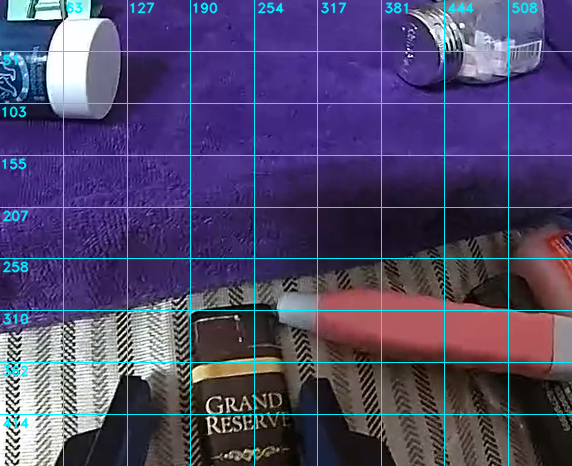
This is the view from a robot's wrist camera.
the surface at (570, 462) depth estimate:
113 mm
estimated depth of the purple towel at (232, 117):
177 mm
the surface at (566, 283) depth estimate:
136 mm
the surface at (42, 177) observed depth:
153 mm
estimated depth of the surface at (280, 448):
110 mm
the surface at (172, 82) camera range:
186 mm
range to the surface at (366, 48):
212 mm
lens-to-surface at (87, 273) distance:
116 mm
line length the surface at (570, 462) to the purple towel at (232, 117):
154 mm
